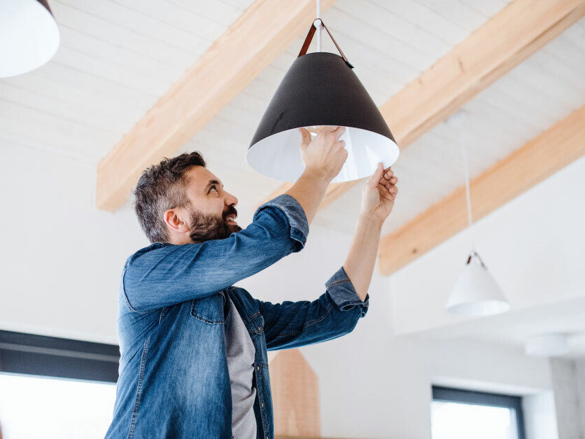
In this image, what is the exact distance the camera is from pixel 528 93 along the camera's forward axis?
3.45m

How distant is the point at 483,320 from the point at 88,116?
244cm

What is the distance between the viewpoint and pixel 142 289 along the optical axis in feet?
3.60

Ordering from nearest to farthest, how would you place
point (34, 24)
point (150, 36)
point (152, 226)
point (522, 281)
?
1. point (34, 24)
2. point (152, 226)
3. point (150, 36)
4. point (522, 281)

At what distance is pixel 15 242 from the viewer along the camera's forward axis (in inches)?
108

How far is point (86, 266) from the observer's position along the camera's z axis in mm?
2966

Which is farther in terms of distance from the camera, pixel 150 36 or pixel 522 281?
pixel 522 281

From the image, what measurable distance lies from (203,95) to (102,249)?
892 mm

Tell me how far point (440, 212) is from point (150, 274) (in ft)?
10.7

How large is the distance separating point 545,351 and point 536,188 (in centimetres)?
120

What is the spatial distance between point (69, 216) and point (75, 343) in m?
0.59

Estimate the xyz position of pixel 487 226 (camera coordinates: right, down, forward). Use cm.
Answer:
(112, 4, 393)

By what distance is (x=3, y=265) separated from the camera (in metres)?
2.68

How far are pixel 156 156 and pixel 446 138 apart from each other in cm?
161

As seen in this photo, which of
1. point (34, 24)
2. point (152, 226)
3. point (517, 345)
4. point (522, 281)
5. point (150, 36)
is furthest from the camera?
point (517, 345)

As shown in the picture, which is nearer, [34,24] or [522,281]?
[34,24]

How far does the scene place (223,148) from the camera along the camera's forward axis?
3.23m

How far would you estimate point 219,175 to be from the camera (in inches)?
134

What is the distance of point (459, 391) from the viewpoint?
195 inches

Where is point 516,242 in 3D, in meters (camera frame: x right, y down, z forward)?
(1.22, 0.13, 3.76)

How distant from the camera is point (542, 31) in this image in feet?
9.17

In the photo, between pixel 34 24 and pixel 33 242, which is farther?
pixel 33 242

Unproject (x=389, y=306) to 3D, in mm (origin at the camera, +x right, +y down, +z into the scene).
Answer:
(612, 552, 4313)
